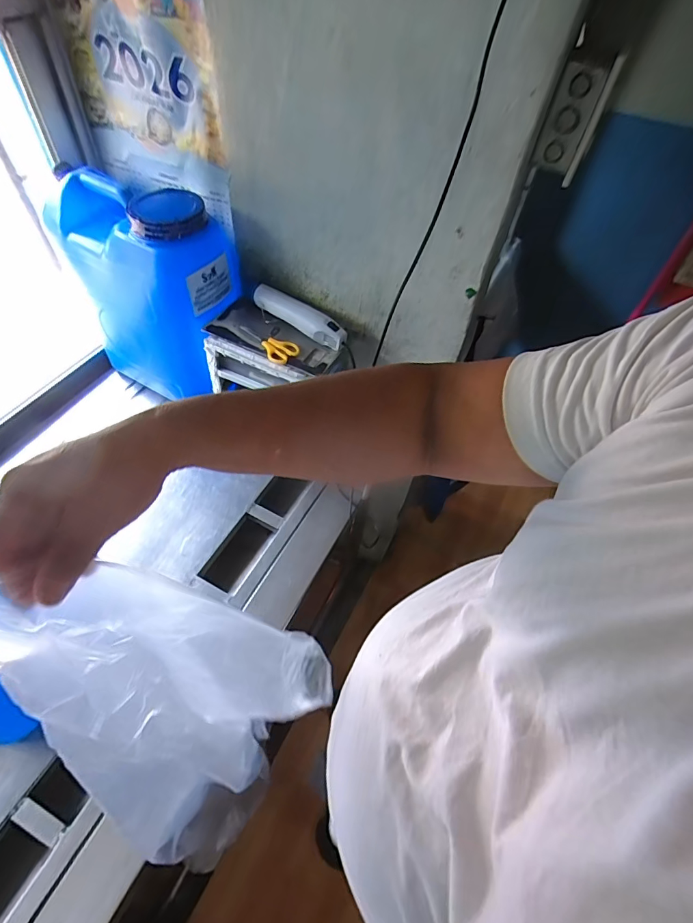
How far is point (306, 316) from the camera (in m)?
0.774
